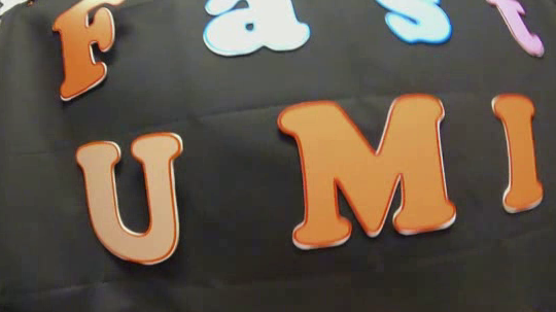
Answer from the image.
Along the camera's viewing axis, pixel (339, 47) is 0.813 meters out.
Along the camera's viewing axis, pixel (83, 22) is 0.858 meters out.
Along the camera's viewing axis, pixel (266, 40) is 0.805 meters out.
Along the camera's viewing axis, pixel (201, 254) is 0.710 meters out.
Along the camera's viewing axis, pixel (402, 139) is 0.787 meters out.
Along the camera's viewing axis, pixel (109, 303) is 0.698 meters out.
